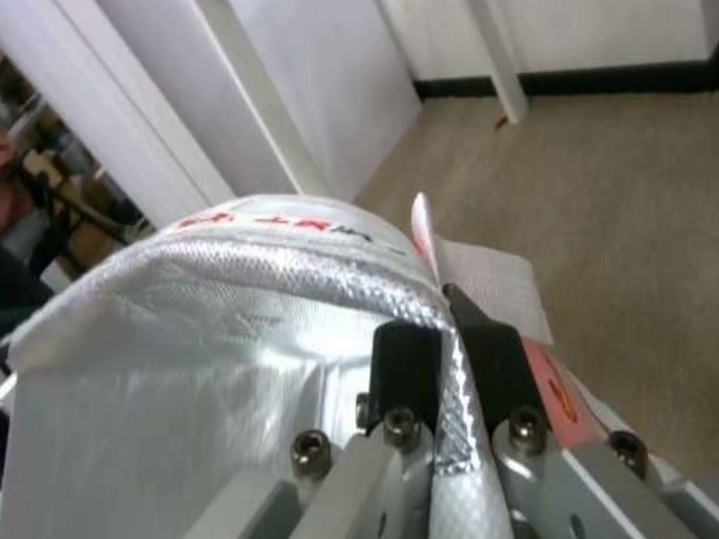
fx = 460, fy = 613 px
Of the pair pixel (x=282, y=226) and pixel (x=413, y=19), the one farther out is pixel (x=413, y=19).
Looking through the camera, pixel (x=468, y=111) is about 1.3 meters away.
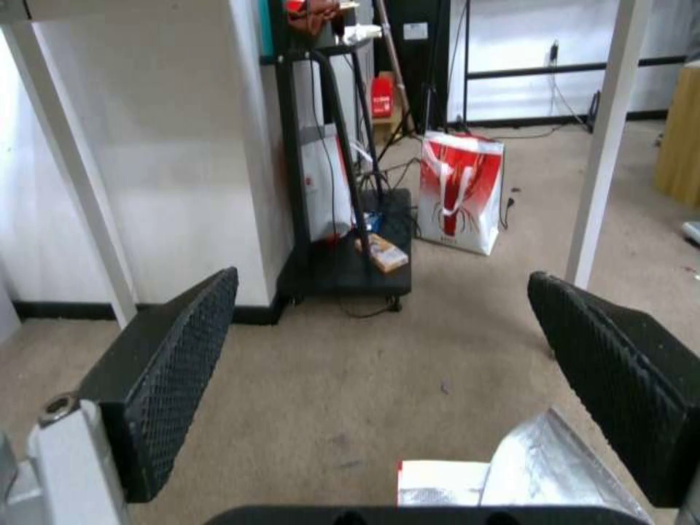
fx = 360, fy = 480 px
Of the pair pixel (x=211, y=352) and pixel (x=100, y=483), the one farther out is pixel (x=211, y=352).
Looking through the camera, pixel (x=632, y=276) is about 1.1 meters away.
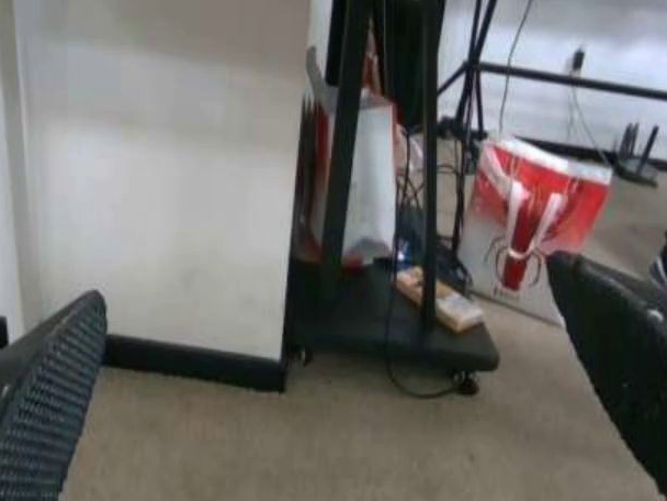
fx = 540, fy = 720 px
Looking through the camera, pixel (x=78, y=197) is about 0.8 meters away.
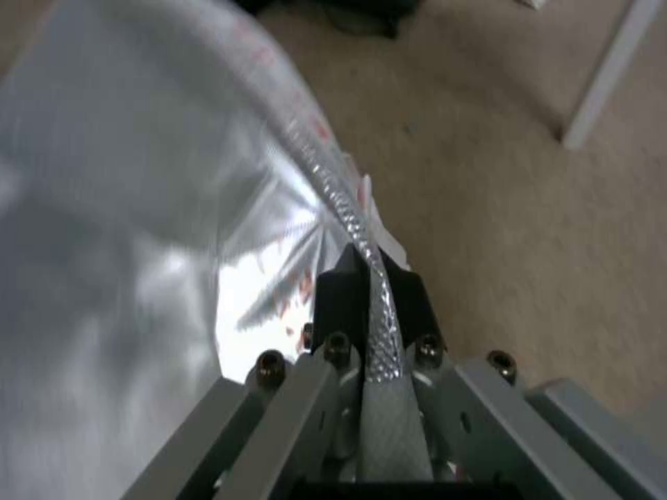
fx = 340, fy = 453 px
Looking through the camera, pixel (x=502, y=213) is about 0.5 meters away.
